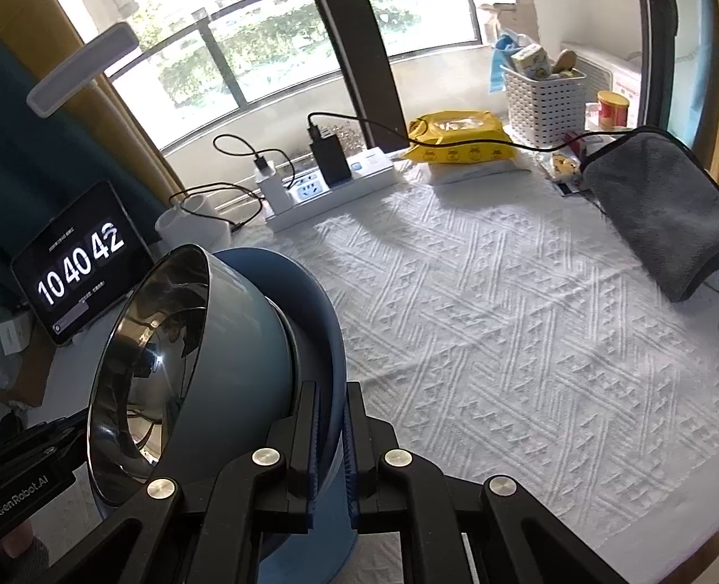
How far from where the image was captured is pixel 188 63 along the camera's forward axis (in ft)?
4.534

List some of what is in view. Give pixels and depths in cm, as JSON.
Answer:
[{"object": "yellow pack", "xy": [460, 134], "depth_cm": 37.5}, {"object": "bowl", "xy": [233, 350], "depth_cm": 10.0}]

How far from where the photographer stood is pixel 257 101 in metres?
1.672

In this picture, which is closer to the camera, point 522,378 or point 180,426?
point 180,426

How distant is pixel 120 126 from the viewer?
342 mm

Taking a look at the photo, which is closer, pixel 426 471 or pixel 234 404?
pixel 426 471

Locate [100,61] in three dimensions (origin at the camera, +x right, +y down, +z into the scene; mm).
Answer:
(-280, -265, 230)

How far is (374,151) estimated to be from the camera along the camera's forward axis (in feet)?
1.544

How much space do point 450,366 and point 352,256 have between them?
0.173 m

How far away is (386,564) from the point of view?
0.185 metres

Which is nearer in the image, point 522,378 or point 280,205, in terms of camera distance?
point 522,378

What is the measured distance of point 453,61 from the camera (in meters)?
1.511

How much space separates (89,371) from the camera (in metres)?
0.371

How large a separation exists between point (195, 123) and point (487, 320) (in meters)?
2.017

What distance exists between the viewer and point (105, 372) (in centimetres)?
14.3

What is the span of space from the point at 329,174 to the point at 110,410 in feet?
1.230

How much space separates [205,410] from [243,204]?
1.543 ft

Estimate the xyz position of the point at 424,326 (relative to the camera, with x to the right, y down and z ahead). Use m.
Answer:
(0.059, 0.031, 0.304)
